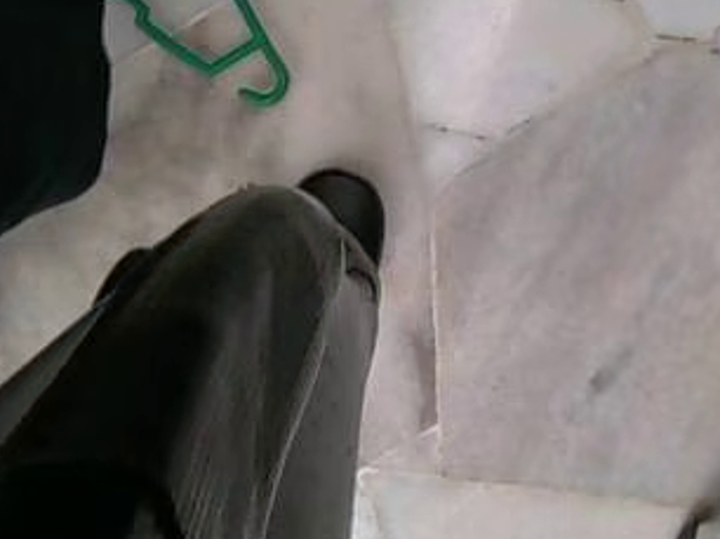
(1) how far away is the spot at pixel x=700, y=478 from the camera in this shot
(Unit: cm) Just the number.
Solution: 66.6
(2) Is the spot at pixel x=605, y=328 at less than 30 centimeters from the camera? Yes or no?
Solution: No.
(3) I want to know how far the spot at pixel x=191, y=168 is from the spot at pixel x=450, y=526. (Unit: cm) Just the number.
Solution: 30.4
(4) how far is it the spot at pixel x=363, y=217 to the spot at pixel x=516, y=384
(Unit: cm) Just the number.
Solution: 15.9
(5) Depth reading at the spot at pixel x=380, y=502 (cm)? Just the number.
Solution: 67.2
